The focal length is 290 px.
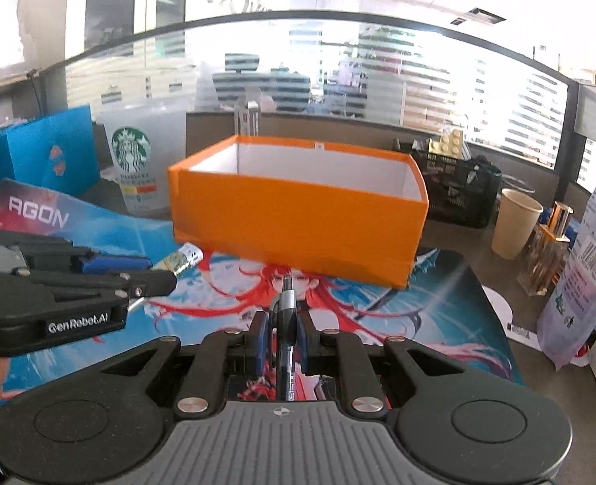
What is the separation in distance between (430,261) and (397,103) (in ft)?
1.043

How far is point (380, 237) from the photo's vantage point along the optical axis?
0.285 m

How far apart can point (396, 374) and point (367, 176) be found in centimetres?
40.8

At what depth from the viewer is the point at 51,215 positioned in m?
0.376

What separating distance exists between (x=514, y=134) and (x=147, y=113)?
659mm

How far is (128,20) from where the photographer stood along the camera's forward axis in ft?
2.555

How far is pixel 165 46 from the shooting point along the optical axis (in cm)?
51.5

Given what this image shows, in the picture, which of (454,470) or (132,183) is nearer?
(454,470)

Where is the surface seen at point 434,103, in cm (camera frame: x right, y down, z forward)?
(26.2, -26.3, 48.0)

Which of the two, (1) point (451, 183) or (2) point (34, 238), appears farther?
(1) point (451, 183)

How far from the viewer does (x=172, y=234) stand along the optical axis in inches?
15.08

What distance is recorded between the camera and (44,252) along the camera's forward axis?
13.4 centimetres

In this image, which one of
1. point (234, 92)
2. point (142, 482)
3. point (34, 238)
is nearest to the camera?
point (142, 482)

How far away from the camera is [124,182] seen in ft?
1.320

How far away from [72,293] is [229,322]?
167 mm

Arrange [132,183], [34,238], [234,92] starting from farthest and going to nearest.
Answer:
[234,92], [132,183], [34,238]

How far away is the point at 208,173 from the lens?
0.987ft

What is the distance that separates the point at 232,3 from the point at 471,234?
306.5 cm

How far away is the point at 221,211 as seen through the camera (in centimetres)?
31.7

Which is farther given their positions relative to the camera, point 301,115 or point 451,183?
point 301,115

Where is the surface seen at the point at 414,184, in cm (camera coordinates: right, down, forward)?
(15.2, -7.5, 36.1)

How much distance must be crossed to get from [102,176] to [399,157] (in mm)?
661

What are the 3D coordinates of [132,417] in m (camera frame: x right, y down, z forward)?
(-0.033, 0.035, 0.045)
